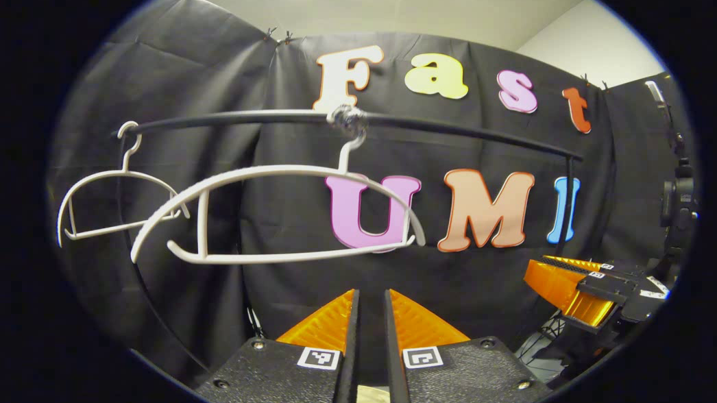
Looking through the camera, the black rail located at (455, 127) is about 23.1 centimeters away.
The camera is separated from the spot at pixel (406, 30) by 71.0 centimeters.
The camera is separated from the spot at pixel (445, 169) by 60.4 centimeters.
